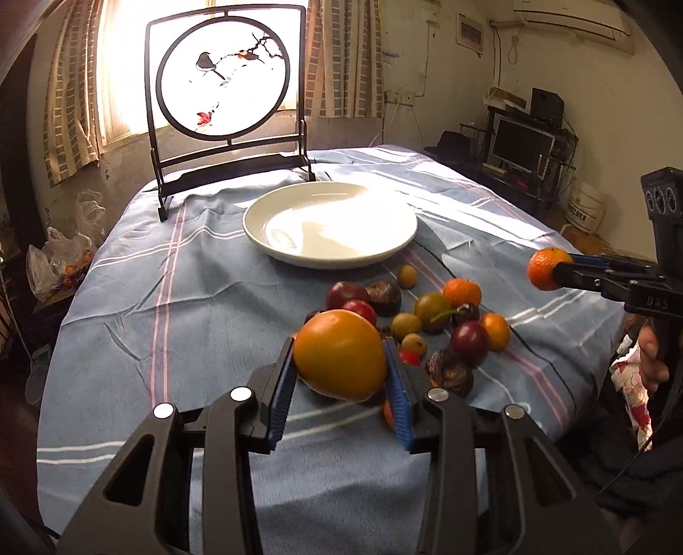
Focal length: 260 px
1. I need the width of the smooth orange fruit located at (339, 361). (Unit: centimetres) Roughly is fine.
4
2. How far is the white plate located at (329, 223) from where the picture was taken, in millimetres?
402
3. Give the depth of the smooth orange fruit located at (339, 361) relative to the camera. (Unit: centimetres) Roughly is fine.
9
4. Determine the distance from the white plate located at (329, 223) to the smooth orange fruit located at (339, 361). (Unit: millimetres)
331
